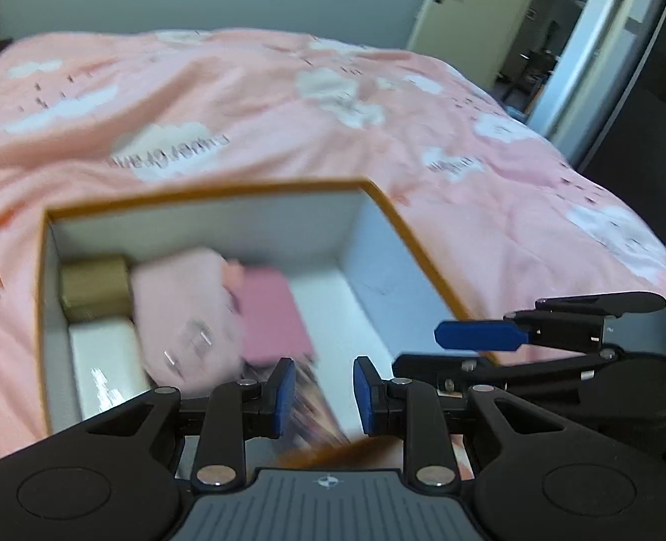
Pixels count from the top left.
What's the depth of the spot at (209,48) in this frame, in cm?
50.3 centimeters
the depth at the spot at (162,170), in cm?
44.4 centimeters
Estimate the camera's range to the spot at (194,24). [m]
1.504 meters
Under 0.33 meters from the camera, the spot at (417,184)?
no
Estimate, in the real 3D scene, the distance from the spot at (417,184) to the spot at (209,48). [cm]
41.6 centimeters
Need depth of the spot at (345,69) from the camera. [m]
0.714 meters
